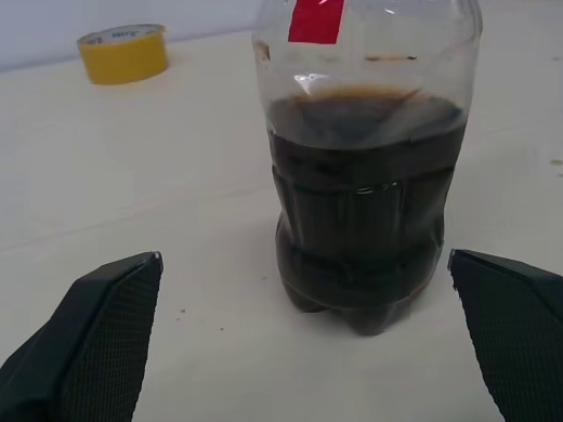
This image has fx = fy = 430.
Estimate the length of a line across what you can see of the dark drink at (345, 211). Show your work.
True size ≈ 5.4 cm
Endpoints: (283, 211), (443, 211)
Apparent size = 443 - 283 = 160 px
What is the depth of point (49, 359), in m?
0.061
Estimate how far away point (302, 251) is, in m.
0.146
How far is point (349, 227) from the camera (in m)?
0.130
